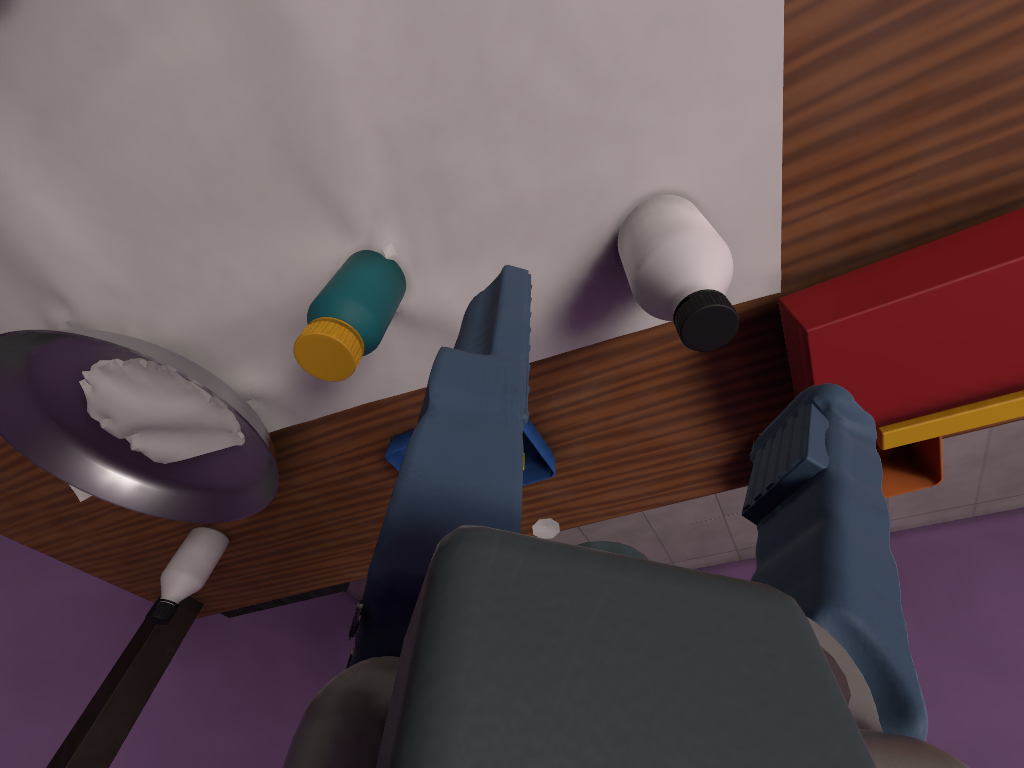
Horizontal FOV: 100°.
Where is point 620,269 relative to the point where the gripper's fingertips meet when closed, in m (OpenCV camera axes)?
(0.090, -0.074, 0.221)

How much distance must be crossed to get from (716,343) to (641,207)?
0.442 feet

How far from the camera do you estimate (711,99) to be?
29.0 cm

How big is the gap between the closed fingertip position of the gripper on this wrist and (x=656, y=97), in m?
0.24

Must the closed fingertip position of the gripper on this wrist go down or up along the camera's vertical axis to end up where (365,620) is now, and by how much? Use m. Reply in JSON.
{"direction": "down", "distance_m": 0.056}

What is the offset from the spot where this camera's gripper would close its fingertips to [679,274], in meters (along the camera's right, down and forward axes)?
(0.099, -0.043, 0.115)

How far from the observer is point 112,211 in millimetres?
361

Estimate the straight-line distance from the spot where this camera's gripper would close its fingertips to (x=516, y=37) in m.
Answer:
0.23

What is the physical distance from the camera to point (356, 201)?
342 millimetres

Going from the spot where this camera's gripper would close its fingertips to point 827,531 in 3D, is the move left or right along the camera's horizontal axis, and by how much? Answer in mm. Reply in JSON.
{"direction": "right", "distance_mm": 63}

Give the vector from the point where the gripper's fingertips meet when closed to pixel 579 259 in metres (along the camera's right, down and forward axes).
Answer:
(0.054, -0.081, 0.217)

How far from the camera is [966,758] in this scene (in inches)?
53.53

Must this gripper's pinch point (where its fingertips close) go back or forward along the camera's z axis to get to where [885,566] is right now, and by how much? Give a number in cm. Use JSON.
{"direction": "back", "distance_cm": 6.4}

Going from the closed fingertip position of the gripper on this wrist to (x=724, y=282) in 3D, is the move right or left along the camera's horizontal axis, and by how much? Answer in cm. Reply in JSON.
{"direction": "right", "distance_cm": 13.0}

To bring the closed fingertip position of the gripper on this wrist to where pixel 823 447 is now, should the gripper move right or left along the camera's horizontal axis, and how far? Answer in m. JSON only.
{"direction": "right", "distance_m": 0.079}

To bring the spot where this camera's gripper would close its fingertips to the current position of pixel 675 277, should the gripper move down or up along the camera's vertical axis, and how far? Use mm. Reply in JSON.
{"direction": "up", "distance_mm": 41}

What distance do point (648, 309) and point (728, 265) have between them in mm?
55

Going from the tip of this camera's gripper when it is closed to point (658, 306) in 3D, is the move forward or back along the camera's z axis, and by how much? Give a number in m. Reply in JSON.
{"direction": "forward", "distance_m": 0.133}

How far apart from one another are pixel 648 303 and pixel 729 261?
0.05 meters

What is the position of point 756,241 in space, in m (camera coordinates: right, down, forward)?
(0.198, -0.115, 0.349)
